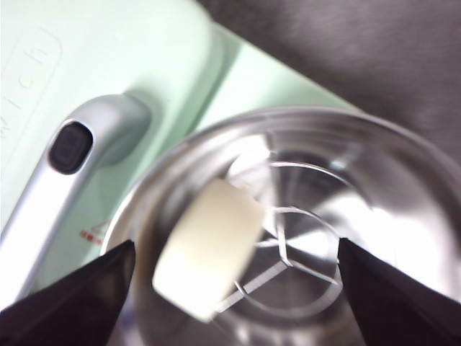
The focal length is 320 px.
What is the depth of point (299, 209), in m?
0.170
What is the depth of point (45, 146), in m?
0.177
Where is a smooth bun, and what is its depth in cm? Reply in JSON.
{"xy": [207, 249], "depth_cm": 13.4}
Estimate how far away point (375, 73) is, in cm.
24.1
